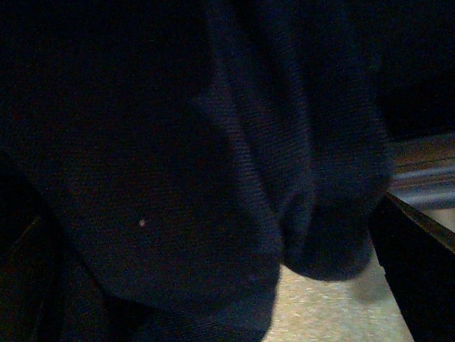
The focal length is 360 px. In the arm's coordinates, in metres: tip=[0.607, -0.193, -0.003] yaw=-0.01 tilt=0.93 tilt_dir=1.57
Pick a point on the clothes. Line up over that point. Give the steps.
Clothes: at (190, 142)
Where the gripper would land: (217, 194)
Error right in the picture ≈ -0.008 m
Error up in the picture ≈ 0.006 m
Picture right, in the arm's axes = (cos(yaw), sin(yaw)) = (cos(-0.01), sin(-0.01)) = (1.000, -0.010)
Picture up, in the arm's axes = (-sin(yaw), cos(yaw)) = (0.010, 1.000)
Move = error right * picture right + error up * picture up = -0.008 * (1.000, -0.010) + 0.006 * (0.010, 1.000) = (-0.008, 0.006) m
Goal = tip + move = (0.607, -0.193) + (-0.008, 0.006) = (0.599, -0.187) m
Distance to move = sqrt((-0.008)^2 + 0.006^2) = 0.010 m
Lined up to begin with (within 0.02 m)? 0.010 < 0.02, so yes
